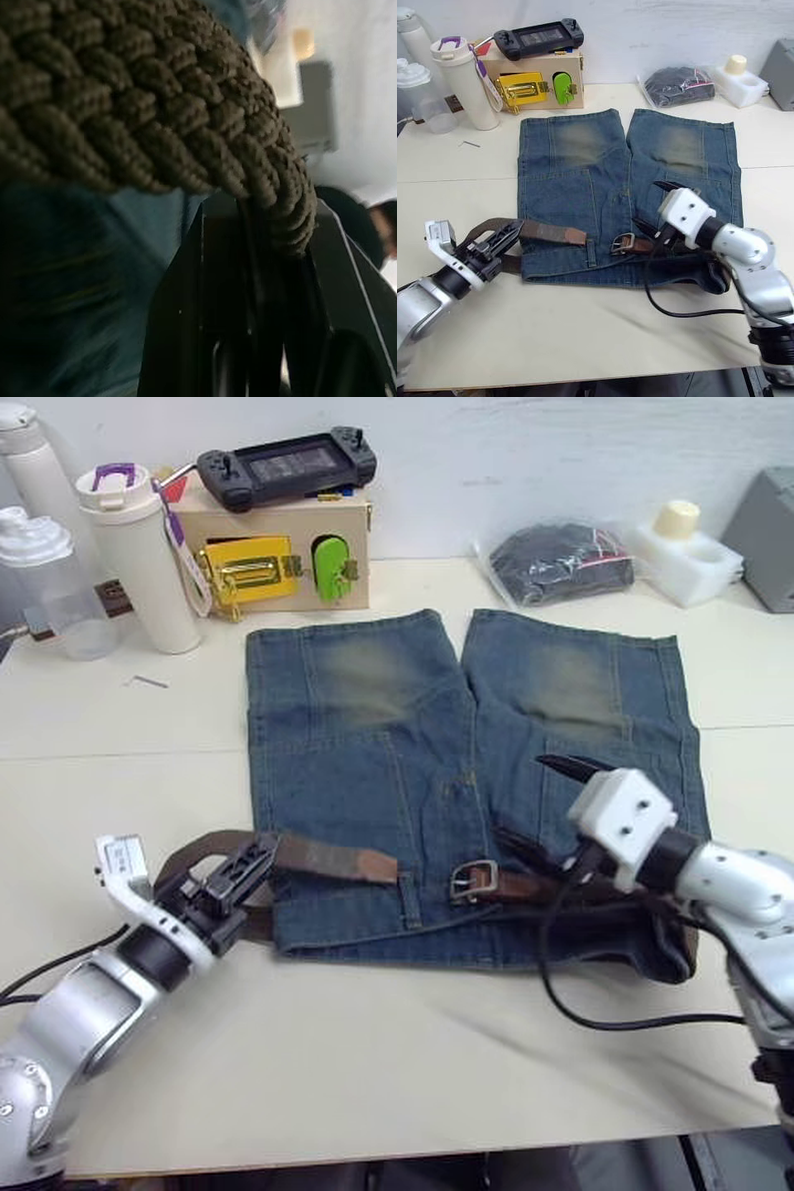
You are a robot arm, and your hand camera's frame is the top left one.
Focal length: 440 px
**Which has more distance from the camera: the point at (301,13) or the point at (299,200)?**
the point at (301,13)

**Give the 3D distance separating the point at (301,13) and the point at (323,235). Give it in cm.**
86.3 centimeters

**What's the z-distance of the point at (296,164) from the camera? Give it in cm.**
6.3 centimeters

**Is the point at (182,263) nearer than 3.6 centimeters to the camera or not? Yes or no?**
no

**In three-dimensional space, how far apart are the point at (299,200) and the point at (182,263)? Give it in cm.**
2.1 centimeters

